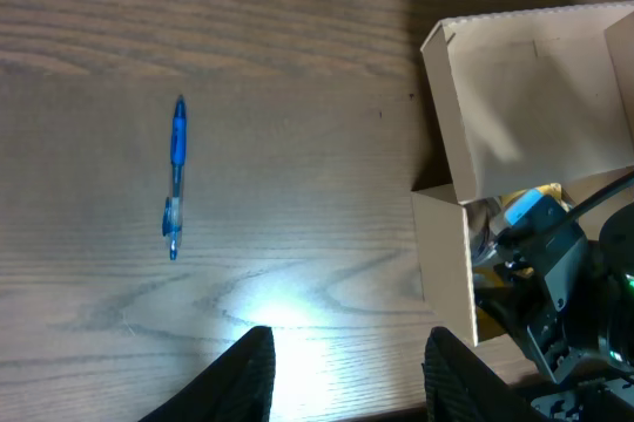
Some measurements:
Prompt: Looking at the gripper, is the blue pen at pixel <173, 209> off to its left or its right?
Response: left

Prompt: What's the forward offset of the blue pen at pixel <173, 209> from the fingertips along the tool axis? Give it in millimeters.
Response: approximately 239 mm

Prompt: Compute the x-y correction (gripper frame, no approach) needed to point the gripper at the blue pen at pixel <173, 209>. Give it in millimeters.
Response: 157 mm to the left, then 77 mm down

